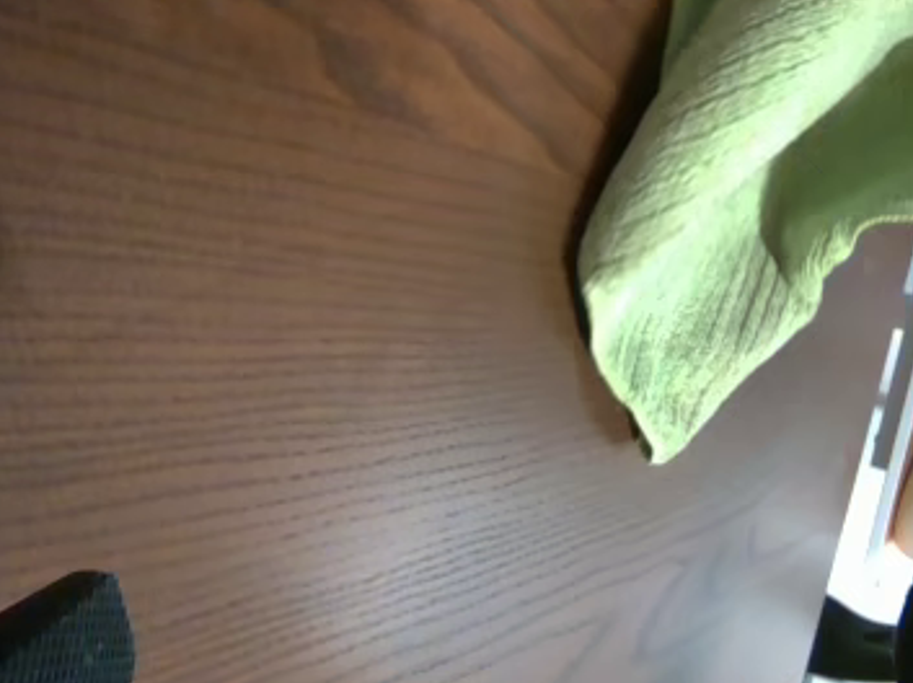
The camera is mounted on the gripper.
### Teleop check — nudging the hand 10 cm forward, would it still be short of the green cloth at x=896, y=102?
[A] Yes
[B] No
A

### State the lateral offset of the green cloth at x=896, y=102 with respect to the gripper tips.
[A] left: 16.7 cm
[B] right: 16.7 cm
B

